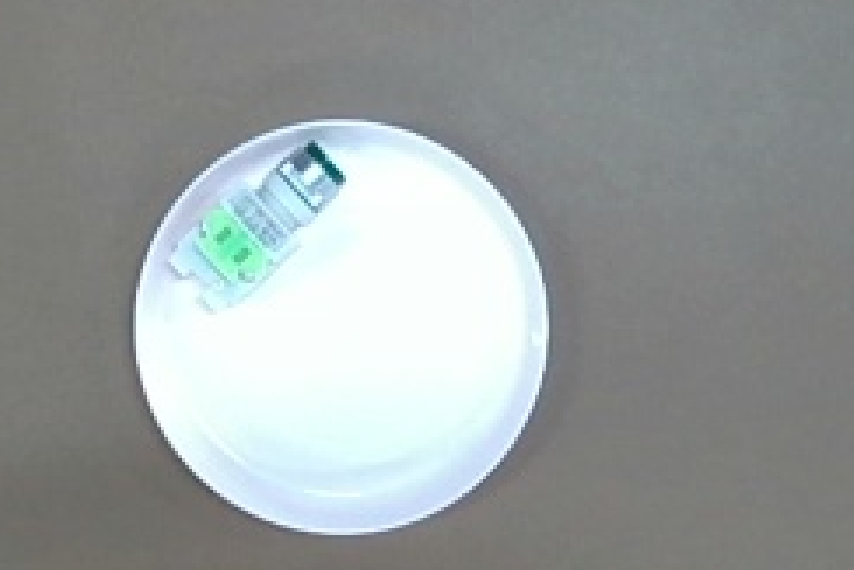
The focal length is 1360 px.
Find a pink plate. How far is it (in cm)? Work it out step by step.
Position in the image: (397, 428)
Edge pixels: (194, 180), (488, 474)
Size in pixels = sqrt((488 - 194)^2 + (474 - 180)^2) = 416 px
Actual size ≈ 18.6 cm
Distance from the camera = focal length * actual size / size in pixels = 1360 * 18.6 / 416 = 60.8 cm
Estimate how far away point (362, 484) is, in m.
0.62
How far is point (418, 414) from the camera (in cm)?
62.0
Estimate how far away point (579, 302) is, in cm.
61.6
